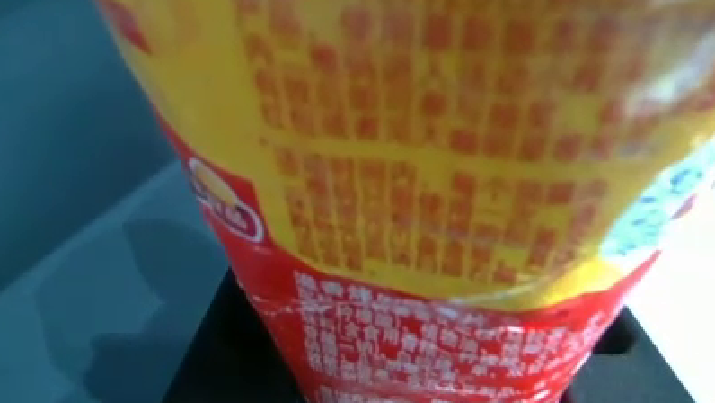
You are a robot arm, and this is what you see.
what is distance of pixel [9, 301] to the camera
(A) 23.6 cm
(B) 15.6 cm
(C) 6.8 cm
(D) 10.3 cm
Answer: (A)
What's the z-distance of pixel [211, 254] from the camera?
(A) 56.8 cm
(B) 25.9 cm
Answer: (B)
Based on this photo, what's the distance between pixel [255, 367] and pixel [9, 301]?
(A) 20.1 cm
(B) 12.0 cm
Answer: (A)
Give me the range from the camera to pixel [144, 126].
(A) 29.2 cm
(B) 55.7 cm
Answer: (A)
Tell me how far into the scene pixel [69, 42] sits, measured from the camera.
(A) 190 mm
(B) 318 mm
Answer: (B)
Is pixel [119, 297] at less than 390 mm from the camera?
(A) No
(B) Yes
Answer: (B)
